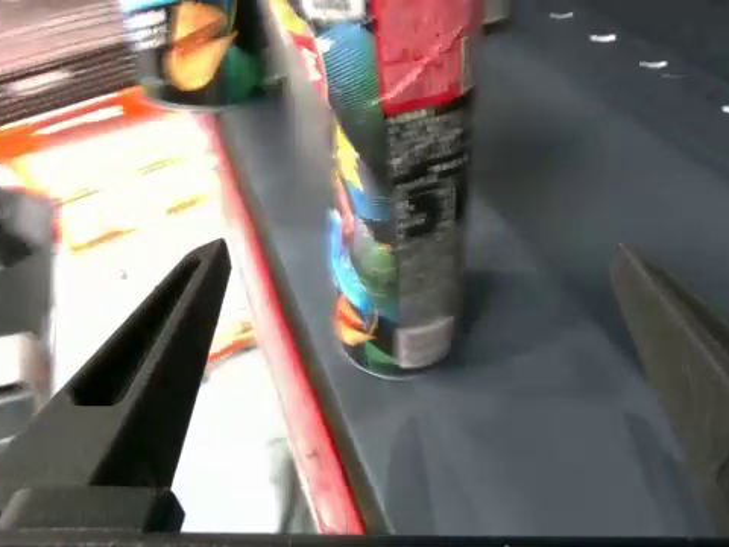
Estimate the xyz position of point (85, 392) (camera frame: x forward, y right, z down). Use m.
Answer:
(0.082, -0.045, 0.019)

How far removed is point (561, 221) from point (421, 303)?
0.476ft

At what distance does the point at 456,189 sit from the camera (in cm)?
17.9

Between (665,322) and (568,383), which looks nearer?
(665,322)

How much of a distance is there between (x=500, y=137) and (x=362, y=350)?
0.212 meters

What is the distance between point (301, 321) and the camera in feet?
0.917

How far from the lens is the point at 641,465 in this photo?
21.4 centimetres

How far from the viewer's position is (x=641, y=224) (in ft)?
0.969

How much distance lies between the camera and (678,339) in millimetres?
92

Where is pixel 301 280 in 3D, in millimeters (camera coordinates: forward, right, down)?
(295, -37, 4)

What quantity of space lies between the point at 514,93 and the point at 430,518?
32.4 centimetres

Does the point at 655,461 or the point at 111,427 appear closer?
the point at 111,427

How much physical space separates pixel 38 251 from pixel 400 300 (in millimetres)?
410

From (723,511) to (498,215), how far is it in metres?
0.250

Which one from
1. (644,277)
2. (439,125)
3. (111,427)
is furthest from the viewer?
(439,125)

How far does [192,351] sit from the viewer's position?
10.1cm

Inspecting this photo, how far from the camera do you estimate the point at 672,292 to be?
9.8 cm

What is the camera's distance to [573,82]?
38.6 centimetres

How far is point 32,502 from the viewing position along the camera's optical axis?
63 mm

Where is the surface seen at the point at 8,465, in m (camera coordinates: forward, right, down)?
(0.069, -0.048, 0.026)

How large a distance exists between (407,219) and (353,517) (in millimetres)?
131

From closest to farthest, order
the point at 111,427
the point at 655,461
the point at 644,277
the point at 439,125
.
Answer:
the point at 111,427
the point at 644,277
the point at 439,125
the point at 655,461

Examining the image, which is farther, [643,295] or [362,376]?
[362,376]
